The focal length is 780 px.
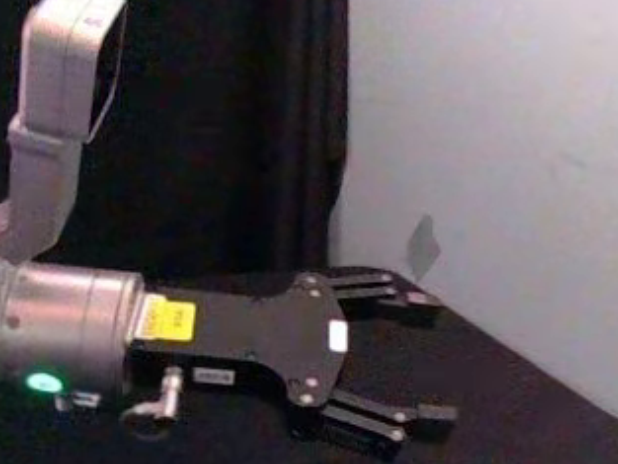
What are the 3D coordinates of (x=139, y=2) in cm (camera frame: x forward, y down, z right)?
(88.9, -24.5, -17.9)

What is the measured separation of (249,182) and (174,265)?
13.8 centimetres

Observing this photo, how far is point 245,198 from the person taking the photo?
39.45 inches

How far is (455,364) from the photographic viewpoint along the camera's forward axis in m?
0.652

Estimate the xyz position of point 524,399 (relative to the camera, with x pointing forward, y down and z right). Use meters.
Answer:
(0.588, 0.132, 0.169)

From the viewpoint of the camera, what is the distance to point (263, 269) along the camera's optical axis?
1022mm

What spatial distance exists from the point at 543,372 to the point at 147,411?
40.7 centimetres

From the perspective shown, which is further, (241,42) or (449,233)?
(241,42)

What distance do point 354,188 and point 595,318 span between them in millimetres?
437

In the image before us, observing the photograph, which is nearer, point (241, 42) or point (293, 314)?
point (293, 314)

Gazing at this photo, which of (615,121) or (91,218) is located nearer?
(615,121)

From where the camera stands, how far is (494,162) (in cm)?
70.6

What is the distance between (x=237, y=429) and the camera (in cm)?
53.4

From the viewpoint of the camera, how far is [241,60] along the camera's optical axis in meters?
0.955

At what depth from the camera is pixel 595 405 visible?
0.585 m

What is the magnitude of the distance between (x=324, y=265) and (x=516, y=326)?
39.5cm

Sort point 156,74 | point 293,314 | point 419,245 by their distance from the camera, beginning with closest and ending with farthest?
point 293,314, point 419,245, point 156,74

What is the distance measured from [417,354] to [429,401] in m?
0.087

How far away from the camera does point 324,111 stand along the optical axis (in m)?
0.971

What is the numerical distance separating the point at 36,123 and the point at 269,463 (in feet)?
0.958

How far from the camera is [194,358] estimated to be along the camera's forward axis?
349 millimetres

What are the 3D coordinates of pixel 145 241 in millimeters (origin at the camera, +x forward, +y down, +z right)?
(958, 14, -191)

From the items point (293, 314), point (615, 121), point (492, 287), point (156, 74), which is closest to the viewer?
point (293, 314)
